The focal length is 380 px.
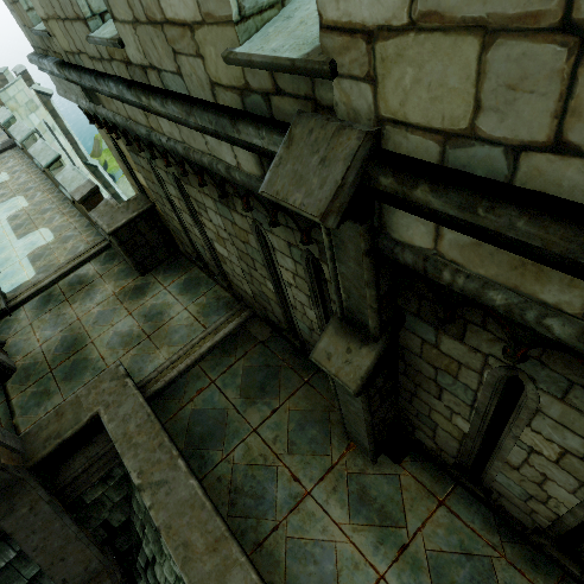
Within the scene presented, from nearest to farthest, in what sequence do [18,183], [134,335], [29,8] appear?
[29,8]
[134,335]
[18,183]

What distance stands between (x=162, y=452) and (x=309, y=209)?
15.9 ft

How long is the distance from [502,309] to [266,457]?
4.72 metres

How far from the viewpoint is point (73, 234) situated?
39.4 feet

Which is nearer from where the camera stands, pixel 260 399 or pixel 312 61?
pixel 312 61

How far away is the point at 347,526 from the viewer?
511 centimetres

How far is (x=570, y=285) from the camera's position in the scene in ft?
6.12

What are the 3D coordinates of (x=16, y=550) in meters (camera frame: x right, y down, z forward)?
(-4.57, 4.27, 6.01)

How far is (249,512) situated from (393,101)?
553cm

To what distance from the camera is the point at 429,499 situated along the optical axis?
515 centimetres

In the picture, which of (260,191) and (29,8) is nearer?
(260,191)

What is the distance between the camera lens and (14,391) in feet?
25.4

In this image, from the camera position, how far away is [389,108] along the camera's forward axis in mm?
1973

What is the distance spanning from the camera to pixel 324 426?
6.06m

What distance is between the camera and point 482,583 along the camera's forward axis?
4503mm

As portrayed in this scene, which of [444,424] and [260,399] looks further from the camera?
[260,399]

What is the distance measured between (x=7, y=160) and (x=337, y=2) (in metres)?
22.3

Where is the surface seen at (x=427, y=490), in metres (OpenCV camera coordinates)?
(1.81, 2.68, 5.22)

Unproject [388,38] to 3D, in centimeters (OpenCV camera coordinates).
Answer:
(43, -114, 175)

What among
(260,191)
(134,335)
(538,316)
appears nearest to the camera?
(538,316)

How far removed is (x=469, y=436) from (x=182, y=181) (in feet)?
17.3

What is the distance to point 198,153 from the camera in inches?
165

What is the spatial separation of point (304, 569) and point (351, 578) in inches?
23.6
